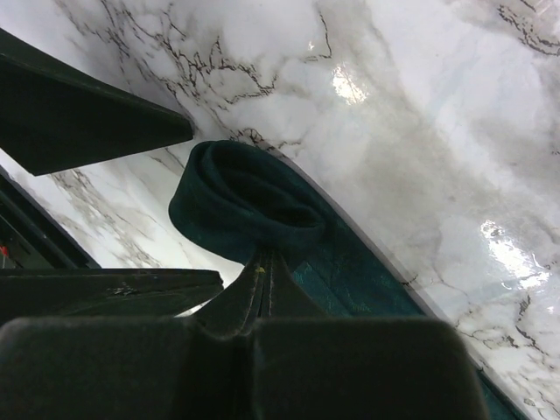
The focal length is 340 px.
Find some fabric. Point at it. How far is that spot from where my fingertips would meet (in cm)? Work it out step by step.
Where the fingertips would meet: at (268, 257), depth ~ 14.9 cm
Fabric: at (240, 201), depth ~ 13.8 cm
Ahead = object depth - fingertip depth = 13.8 - 14.9 = -1.1 cm
Right of the fingertips ~ -1.1 cm
Down from the fingertips ~ -2.4 cm
Straight-line distance = sqrt(ahead**2 + right**2 + down**2) = sqrt((-1.1)**2 + (-1.1)**2 + (-2.4)**2) = 2.9 cm
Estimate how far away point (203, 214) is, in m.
0.141
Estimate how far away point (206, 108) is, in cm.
15.6
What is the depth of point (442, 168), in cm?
12.2
